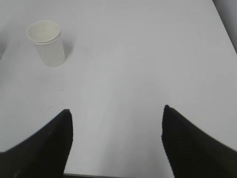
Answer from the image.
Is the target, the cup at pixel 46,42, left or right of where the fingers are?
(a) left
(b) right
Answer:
a
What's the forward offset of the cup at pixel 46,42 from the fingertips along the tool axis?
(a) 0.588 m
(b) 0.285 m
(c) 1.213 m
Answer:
b
